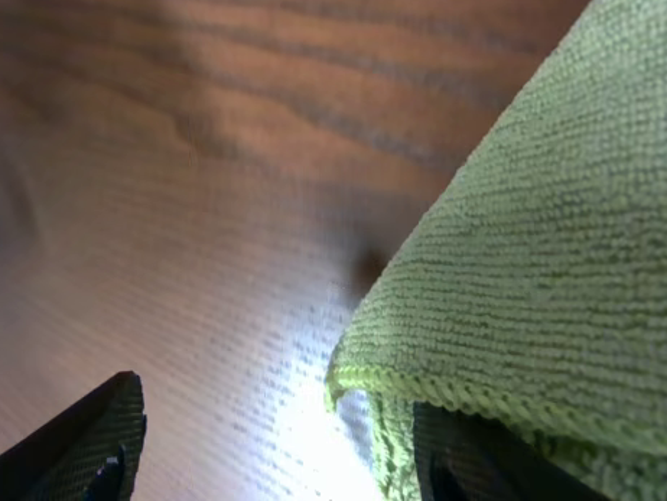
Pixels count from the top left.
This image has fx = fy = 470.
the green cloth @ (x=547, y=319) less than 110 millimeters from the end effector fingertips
yep

